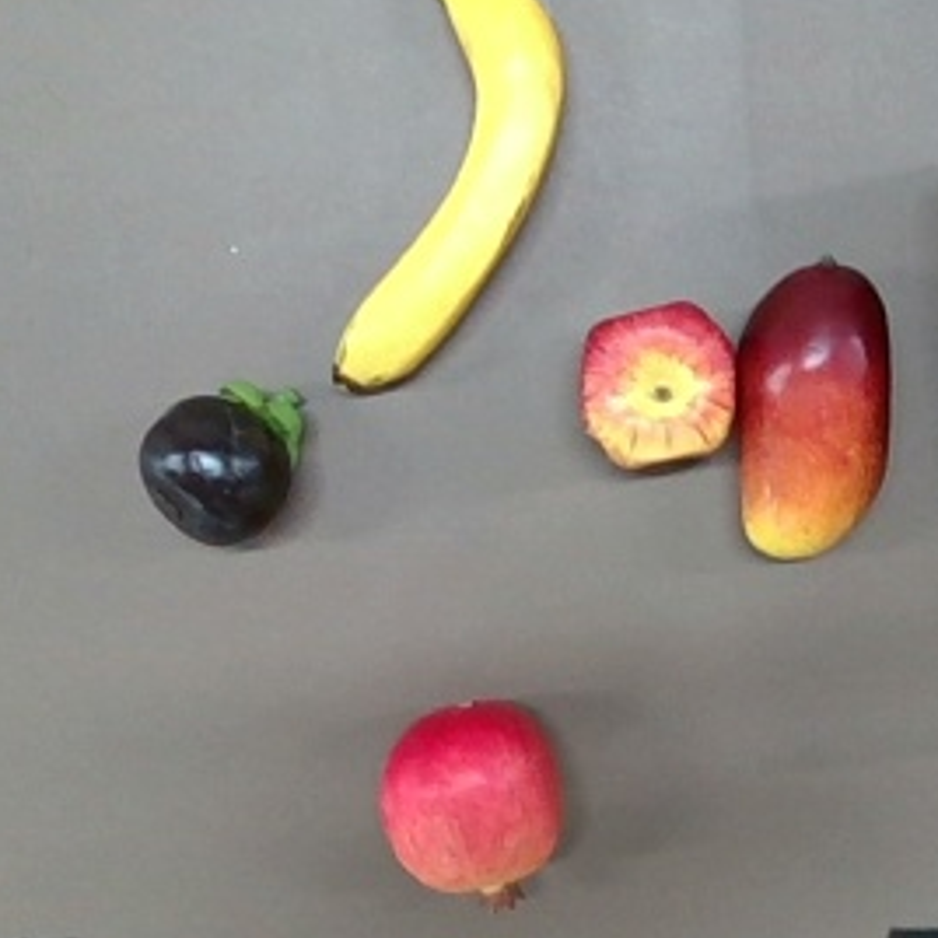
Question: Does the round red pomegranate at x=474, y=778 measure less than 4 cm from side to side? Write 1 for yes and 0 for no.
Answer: 0

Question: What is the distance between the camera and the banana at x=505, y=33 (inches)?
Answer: 21.4

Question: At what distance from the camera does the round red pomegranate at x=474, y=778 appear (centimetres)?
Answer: 55.1

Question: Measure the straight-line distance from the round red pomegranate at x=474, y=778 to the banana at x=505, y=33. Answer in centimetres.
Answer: 30.1

